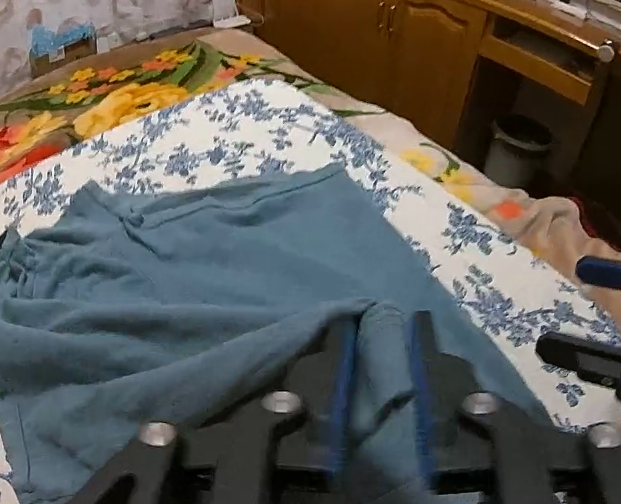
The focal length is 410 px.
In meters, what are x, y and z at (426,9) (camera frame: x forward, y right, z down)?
(1.169, 0.360, -0.810)

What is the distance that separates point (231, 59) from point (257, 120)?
2.907 ft

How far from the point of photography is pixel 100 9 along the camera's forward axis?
5.083 feet

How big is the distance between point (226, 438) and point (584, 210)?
0.87 metres

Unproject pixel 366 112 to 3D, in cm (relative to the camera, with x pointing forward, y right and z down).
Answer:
(91.9, 12.3, -32.5)

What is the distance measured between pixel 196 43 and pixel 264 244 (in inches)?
49.08

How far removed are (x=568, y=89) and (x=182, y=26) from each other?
1831mm

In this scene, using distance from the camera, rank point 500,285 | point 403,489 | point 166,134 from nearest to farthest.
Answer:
1. point 403,489
2. point 500,285
3. point 166,134

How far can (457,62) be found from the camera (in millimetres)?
1192

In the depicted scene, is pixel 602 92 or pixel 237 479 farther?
pixel 602 92

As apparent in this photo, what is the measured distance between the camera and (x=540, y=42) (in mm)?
1051

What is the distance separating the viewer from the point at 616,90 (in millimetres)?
556

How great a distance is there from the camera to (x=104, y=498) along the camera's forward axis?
5.7 centimetres

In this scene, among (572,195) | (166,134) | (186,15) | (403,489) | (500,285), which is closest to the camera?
(403,489)

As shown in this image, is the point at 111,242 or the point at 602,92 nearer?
the point at 111,242

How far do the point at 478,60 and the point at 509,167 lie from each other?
448mm

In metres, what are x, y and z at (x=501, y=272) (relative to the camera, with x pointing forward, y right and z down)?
(0.273, 0.135, 0.016)

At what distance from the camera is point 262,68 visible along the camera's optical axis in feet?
3.57

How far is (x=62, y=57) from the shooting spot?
1.43 m

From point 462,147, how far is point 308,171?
1245mm

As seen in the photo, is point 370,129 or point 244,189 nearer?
point 244,189

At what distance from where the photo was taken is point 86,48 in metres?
1.47

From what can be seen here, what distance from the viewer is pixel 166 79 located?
105.9 cm
